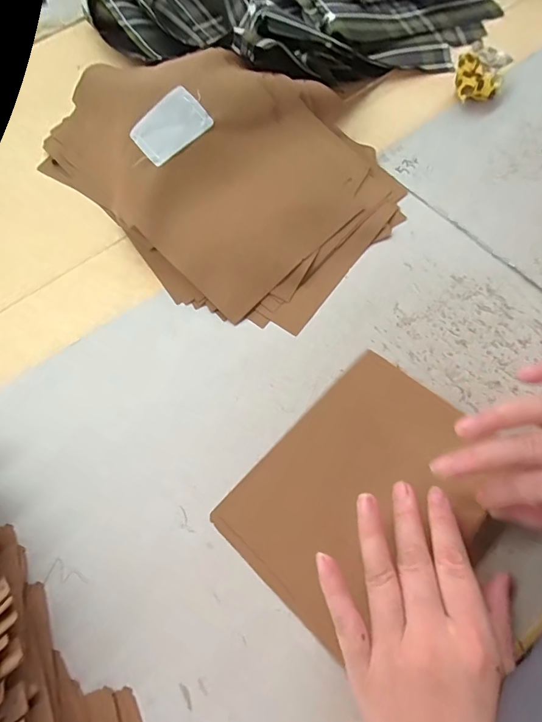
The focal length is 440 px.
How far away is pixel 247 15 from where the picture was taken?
0.47 metres

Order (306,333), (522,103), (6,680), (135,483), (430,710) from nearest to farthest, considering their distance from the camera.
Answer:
(430,710)
(6,680)
(135,483)
(306,333)
(522,103)

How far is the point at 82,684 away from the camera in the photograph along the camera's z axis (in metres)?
0.28

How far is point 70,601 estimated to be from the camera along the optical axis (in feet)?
0.97

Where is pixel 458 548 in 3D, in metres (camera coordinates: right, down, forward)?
(0.108, 0.108, 0.252)

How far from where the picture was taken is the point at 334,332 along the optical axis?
36.7cm

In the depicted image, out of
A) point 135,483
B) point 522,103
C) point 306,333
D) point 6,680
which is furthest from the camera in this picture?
point 522,103

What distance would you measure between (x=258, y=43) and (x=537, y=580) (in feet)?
1.60

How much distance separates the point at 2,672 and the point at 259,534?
16.4cm

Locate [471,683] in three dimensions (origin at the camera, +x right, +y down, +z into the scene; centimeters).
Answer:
(9.8, 15.8, 21.3)

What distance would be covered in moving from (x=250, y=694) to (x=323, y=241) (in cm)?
34.5

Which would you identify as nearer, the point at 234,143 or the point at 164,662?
the point at 164,662

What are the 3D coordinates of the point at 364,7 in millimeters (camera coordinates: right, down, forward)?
(115, -434, 534)

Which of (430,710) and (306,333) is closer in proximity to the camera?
(430,710)

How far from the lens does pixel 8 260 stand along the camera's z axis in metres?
0.42

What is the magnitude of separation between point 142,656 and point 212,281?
28.1 cm

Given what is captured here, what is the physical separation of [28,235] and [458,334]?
41.7 centimetres

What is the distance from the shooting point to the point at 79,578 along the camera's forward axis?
302 mm

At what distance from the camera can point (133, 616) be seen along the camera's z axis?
29.1 centimetres

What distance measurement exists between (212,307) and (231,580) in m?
0.22

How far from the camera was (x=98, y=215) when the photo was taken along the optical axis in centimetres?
44.0

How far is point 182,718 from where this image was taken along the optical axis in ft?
0.87

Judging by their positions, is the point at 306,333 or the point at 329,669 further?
the point at 306,333
